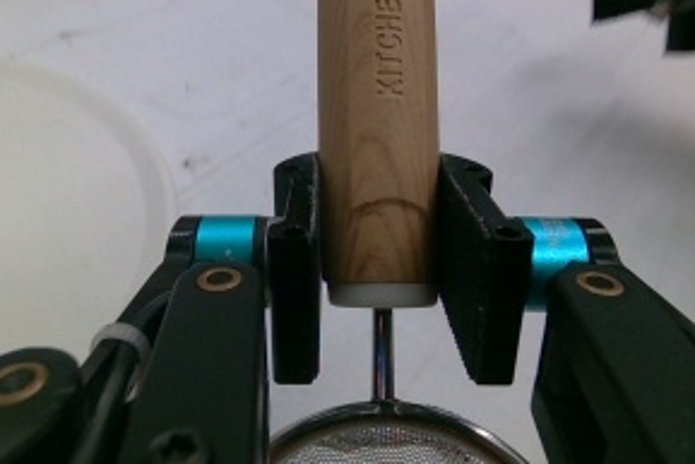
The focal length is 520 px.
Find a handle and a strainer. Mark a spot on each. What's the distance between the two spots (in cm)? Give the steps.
Handle: at (378, 37), depth: about 9.0 cm
Strainer: at (385, 431), depth: about 8.3 cm
Gap in the image plane: about 6.5 cm
Depth gap = 9.0 - 8.3 = 0.7 cm
Total distance = sqrt(gap in the image plane^2 + depth gap^2) = sqrt(6.5^2 + 0.7^2) = 6.5 cm
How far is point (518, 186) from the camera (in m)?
0.294
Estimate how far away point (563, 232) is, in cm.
7.3
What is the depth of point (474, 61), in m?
0.385
